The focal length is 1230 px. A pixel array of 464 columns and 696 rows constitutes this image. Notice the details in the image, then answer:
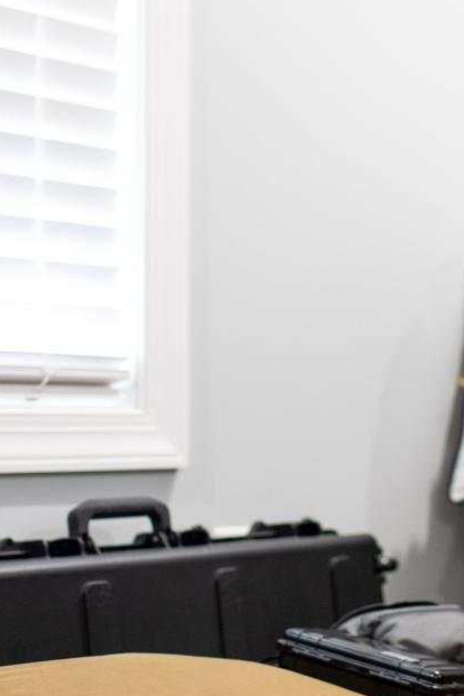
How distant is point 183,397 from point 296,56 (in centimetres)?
64

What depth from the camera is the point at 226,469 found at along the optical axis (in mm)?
1960

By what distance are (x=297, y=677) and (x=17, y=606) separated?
1.17 ft

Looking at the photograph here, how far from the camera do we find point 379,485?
7.12ft

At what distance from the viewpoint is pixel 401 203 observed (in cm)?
225

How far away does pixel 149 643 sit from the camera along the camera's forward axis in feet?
4.82

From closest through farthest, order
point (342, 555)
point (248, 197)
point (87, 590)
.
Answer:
point (87, 590) → point (342, 555) → point (248, 197)

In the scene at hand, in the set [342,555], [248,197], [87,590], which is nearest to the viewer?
[87,590]

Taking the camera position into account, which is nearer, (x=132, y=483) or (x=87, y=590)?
(x=87, y=590)

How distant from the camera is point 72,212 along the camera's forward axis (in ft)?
6.06

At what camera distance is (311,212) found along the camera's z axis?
2111 mm

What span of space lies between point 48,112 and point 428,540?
1023 millimetres

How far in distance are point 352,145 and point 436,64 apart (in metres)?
0.29

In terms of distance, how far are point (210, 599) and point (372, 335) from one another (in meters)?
0.78

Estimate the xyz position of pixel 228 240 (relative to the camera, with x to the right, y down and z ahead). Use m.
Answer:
(-0.01, -0.17, 1.99)

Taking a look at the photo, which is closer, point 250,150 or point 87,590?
point 87,590

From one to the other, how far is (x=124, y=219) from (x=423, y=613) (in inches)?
31.3

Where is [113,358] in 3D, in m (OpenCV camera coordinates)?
(-0.18, 0.02, 1.87)

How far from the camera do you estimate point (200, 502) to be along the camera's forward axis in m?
1.92

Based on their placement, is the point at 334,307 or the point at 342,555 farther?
the point at 334,307

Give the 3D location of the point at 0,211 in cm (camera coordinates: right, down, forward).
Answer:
(-33, -19, 177)

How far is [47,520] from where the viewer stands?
173cm

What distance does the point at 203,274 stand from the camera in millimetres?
1958
